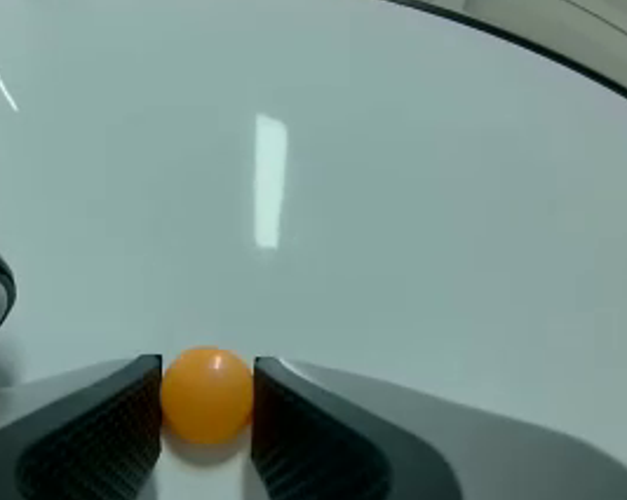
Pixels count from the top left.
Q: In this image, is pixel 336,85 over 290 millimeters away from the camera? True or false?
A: false
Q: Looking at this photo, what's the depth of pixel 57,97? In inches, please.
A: about 7 inches
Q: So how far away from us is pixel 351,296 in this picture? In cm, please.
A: about 14 centimeters
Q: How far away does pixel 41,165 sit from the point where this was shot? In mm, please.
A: about 143 millimeters
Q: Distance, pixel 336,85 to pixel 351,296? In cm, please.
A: about 13 centimeters
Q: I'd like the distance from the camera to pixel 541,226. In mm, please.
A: about 170 millimeters
